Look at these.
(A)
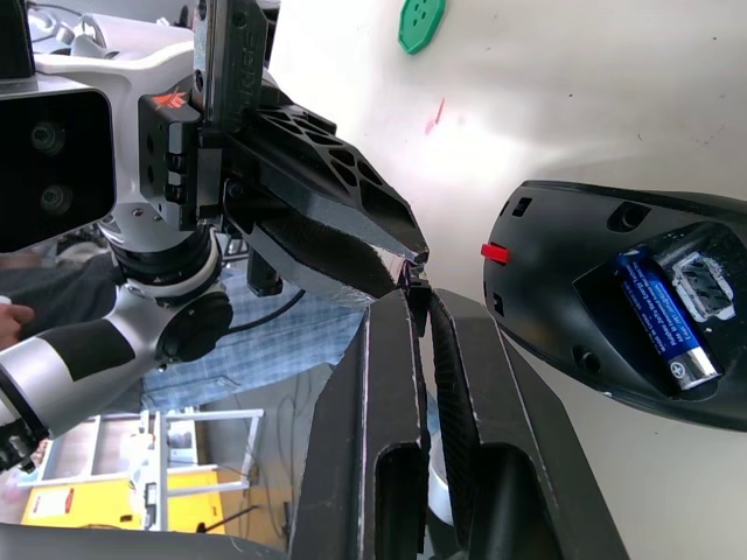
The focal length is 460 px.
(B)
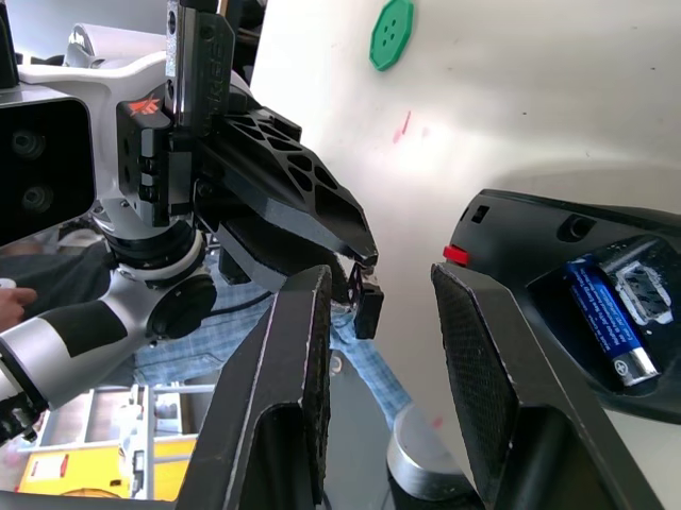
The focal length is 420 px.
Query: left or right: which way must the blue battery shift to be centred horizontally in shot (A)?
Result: Left
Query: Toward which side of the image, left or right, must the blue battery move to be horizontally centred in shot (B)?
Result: Left
